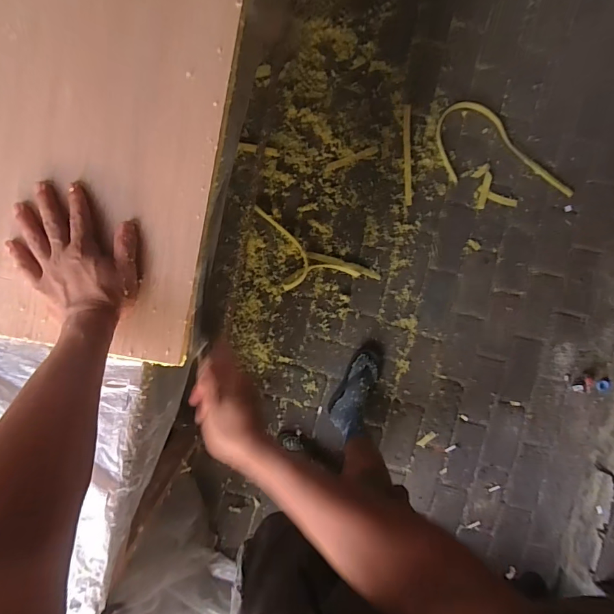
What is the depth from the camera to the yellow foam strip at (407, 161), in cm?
121.0
